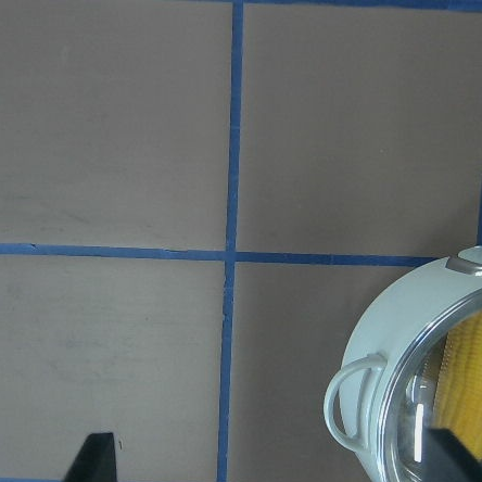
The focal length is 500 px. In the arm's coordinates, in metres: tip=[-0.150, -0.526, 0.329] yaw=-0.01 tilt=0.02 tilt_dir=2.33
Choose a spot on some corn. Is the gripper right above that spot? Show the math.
Corn: at (481, 342)
Going straight down, the gripper lands at: (242, 290)
Error right in the image ≈ 0.186 m
Error up in the image ≈ -0.029 m
Image right, in the arm's axes = (cos(yaw), sin(yaw)) = (cos(-0.01), sin(-0.01)) = (1.000, -0.010)
Image up, in the arm's axes = (-sin(yaw), cos(yaw)) = (0.010, 1.000)
Move = error right · image right + error up · image up = 0.186 · (1.000, -0.010) + (-0.029) · (0.010, 1.000) = (0.186, -0.031) m
Goal = tip + move = (-0.150, -0.526) + (0.186, -0.031) = (0.036, -0.557) m
Distance to move = √(0.186² + (-0.031)²) = 0.189 m
Lined up (within 0.02 m)? 0.189 ≥ 0.02, so no
